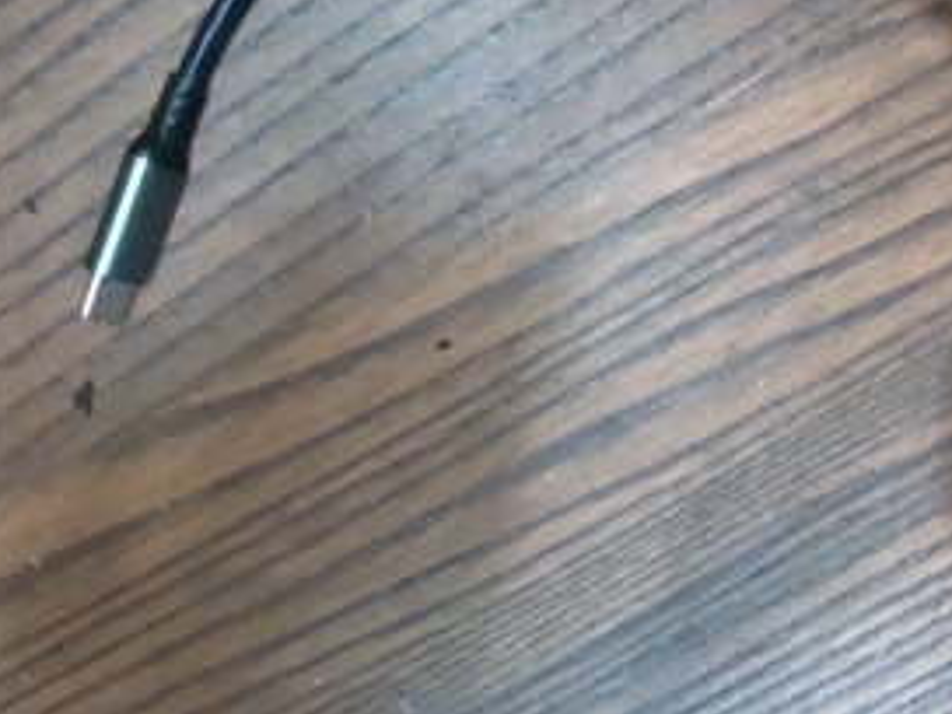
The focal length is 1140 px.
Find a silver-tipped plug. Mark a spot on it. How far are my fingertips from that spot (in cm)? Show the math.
Where the fingertips would meet: at (474, 687), depth: about 9.5 cm
Silver-tipped plug: at (145, 197), depth: about 19.5 cm
Forward = object depth - fingertip depth = 19.5 - 9.5 = 10.0 cm
Right of the fingertips: about -5.7 cm
Down from the fingertips: about -4.9 cm
Total distance = sqrt(forward^2 + right^2 + down^2) = sqrt(10.0^2 + (-5.7)^2 + (-4.9)^2) = 12.5 cm
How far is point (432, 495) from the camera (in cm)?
20.1
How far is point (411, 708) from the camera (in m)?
0.203
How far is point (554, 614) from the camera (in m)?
0.204
